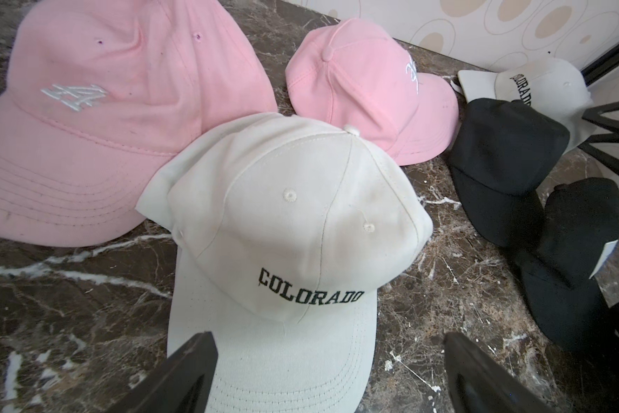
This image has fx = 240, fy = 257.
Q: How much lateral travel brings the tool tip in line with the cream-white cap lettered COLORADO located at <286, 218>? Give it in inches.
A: 1.1 inches left
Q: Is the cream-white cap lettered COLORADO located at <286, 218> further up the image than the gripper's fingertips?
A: yes
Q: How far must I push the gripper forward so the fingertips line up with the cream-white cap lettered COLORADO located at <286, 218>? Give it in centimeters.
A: 7.3 centimeters
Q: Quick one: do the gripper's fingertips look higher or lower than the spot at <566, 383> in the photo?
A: higher
